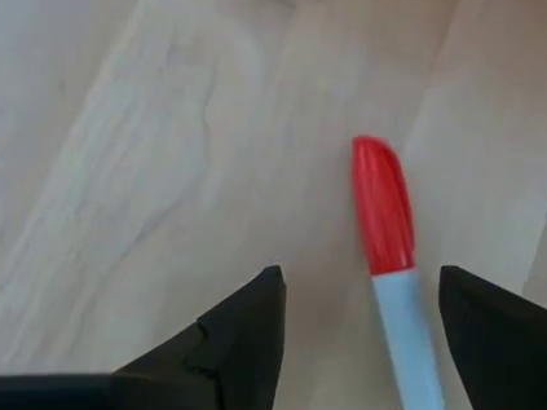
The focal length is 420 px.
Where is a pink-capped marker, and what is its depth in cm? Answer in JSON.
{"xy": [382, 197], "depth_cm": 11.2}
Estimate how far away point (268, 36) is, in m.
0.13
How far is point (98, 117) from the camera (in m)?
0.12
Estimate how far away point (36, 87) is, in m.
0.12
